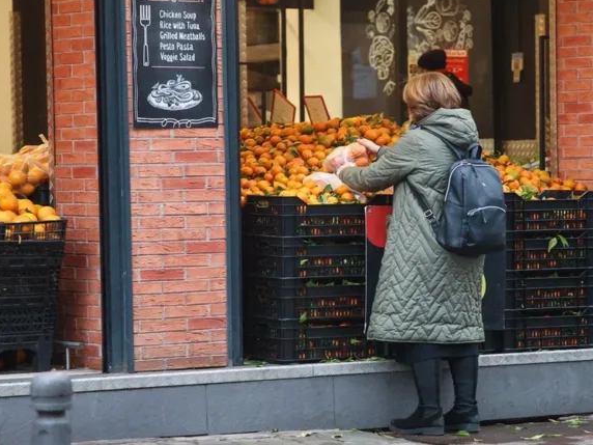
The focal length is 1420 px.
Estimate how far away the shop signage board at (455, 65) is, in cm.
1487.5
